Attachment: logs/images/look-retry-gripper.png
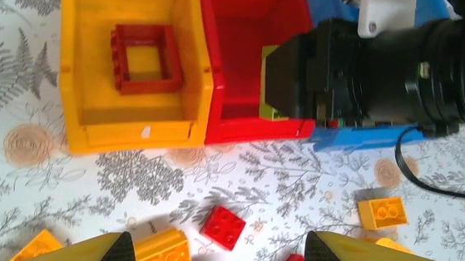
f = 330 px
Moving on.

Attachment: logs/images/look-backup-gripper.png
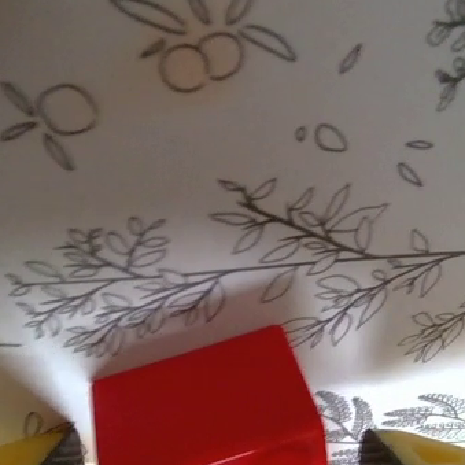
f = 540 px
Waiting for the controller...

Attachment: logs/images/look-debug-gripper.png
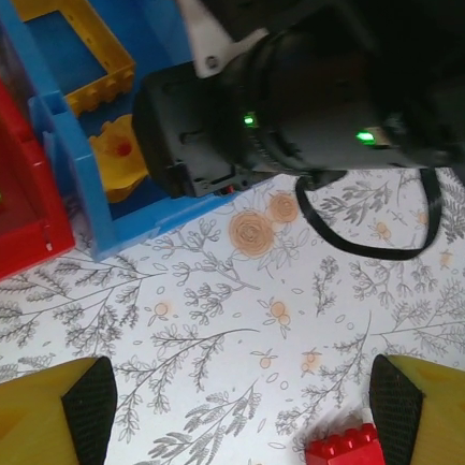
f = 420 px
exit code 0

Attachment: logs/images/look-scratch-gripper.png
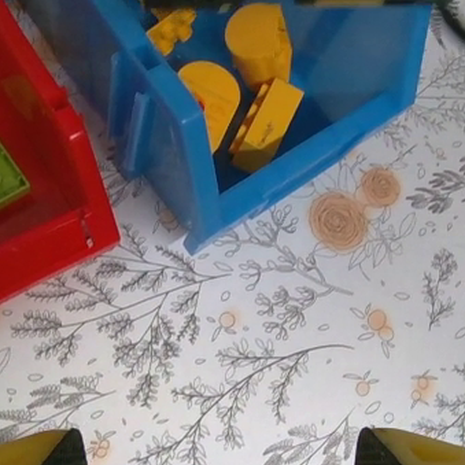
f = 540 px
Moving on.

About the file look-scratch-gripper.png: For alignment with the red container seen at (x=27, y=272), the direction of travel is left.
